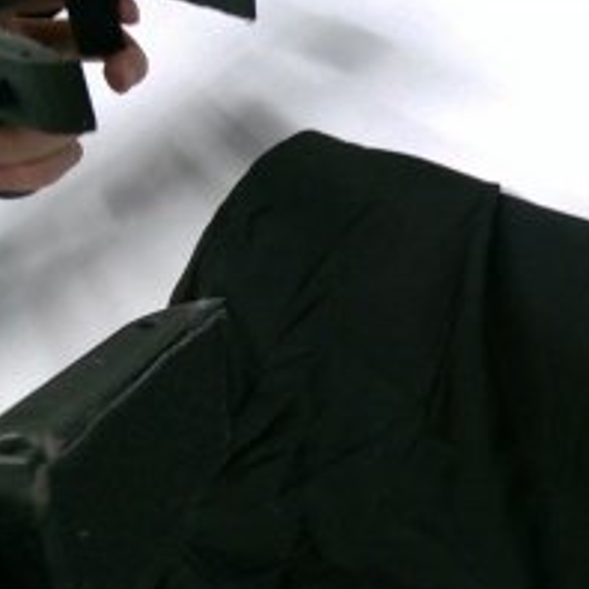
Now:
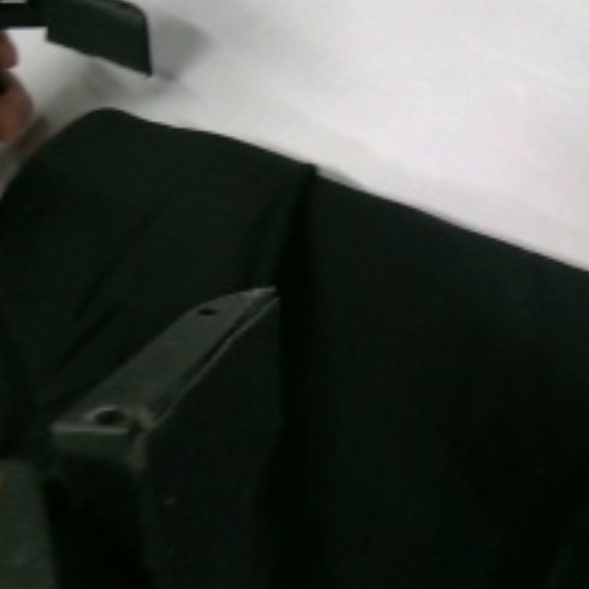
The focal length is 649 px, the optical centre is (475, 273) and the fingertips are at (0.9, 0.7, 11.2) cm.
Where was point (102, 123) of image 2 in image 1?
[308, 142]
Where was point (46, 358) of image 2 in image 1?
[271, 329]
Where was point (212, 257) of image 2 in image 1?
[413, 257]
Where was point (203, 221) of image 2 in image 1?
[399, 225]
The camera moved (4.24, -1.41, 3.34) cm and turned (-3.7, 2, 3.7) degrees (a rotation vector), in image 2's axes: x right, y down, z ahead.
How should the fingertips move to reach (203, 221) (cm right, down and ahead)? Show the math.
In image 1: (399, 225)
Lens distortion: small
Corrected for the turn = (399, 225) rotated by (3.7, -2, -3.7) degrees = (371, 188)
Disparity in x = 371 - 203 = 168 px
Pixels from centre = 371 - 475 = -104 px
Depth = (focal length * move right - pixels from centre * move ahead) / disparity = (649 * 4.24 - (-104) * 3.34) / 168 = (2751.76 - (-347.36)) / 168 = 3099.12 / 168 = 18.4 cm
Right of the camera = (x - centre x) * depth / focal length = (203 - 475) * 18.4 / 649 = -7.7 cm
Down from the camera = (y - centre y) * depth / focal length = (221 - 273) * 18.4 / 649 = -1.5 cm
Offset = (right, down, depth) - fingertips = (-7.7, -1.5, 18.4) - (0.9, 0.7, 11.2) = (-8.6, -2.2, 7.2) cm
Between the fingers? no
